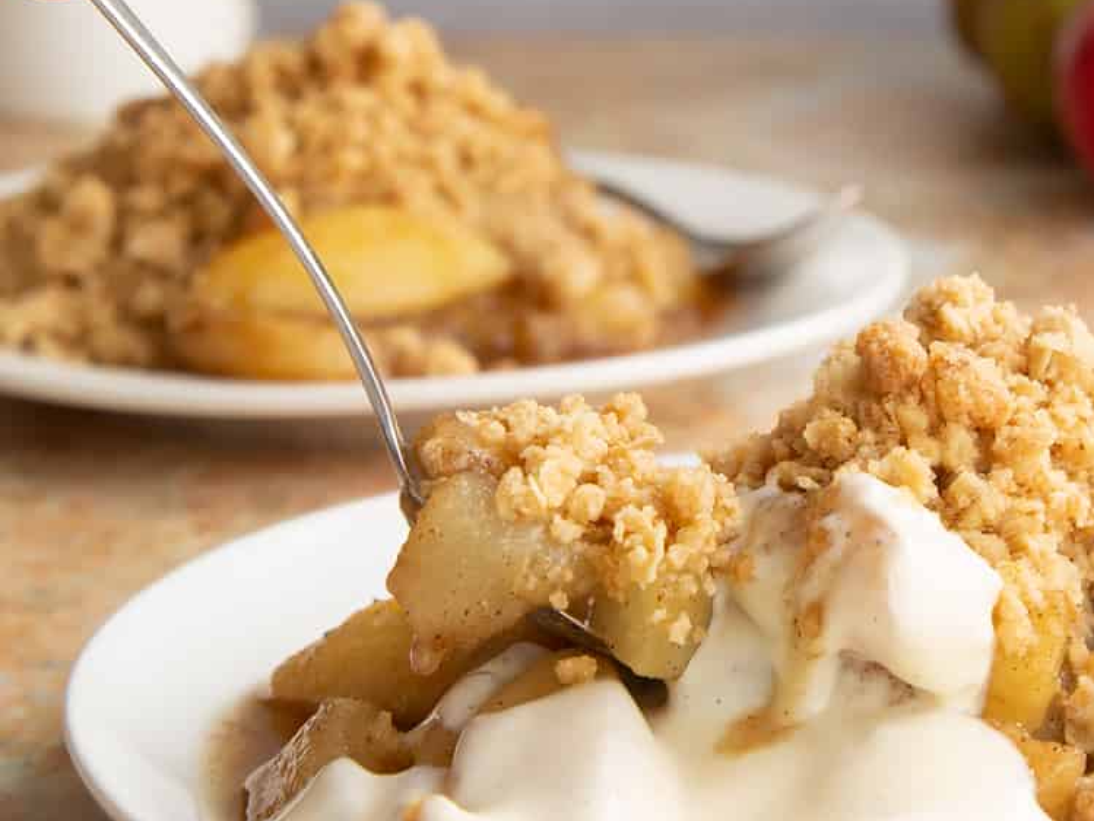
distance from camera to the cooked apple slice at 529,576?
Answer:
21.3 inches
